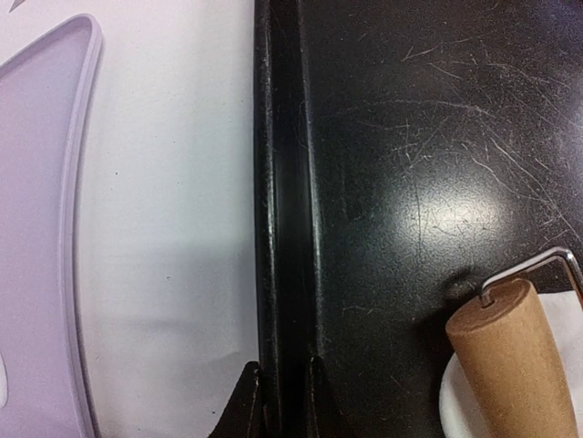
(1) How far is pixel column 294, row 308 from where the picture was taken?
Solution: roughly 3.5 inches
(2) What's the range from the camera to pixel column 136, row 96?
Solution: roughly 5.4 inches
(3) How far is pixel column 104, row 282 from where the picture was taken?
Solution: roughly 4.9 inches
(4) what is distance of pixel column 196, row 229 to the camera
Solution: roughly 4.7 inches
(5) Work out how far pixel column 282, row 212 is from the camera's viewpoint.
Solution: roughly 3.6 inches
